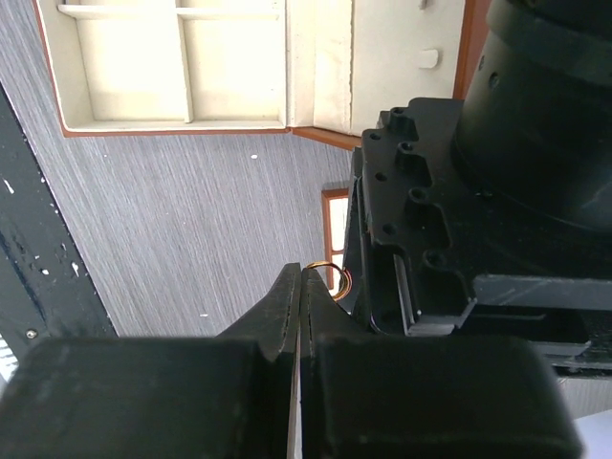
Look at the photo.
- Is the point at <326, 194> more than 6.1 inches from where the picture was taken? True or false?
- True.
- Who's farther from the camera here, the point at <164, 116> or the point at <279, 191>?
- The point at <279, 191>.
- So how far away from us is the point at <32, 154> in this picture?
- About 13.0 inches.
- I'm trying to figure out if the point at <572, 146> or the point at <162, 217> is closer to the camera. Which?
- The point at <572, 146>.
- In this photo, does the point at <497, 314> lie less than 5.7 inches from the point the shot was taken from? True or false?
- True.
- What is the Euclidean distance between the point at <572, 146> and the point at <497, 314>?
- About 1.6 inches.
